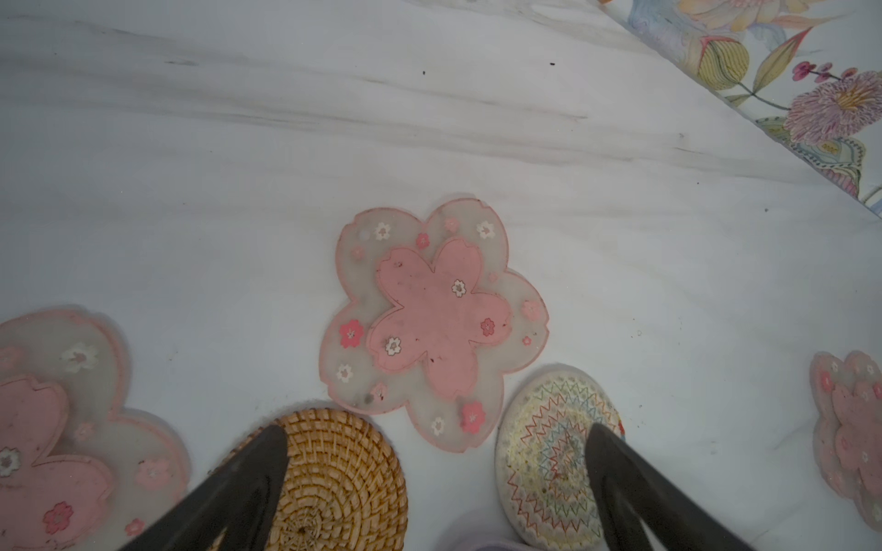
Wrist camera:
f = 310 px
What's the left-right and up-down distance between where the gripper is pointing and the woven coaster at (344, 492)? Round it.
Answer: 2 in to the left and 4 in down in the gripper's frame.
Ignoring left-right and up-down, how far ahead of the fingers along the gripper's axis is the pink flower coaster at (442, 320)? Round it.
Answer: Looks like 4 in.
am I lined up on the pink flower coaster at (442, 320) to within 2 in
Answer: yep
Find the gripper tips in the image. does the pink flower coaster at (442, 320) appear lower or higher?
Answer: In the image, the pink flower coaster at (442, 320) appears higher than the gripper tips.
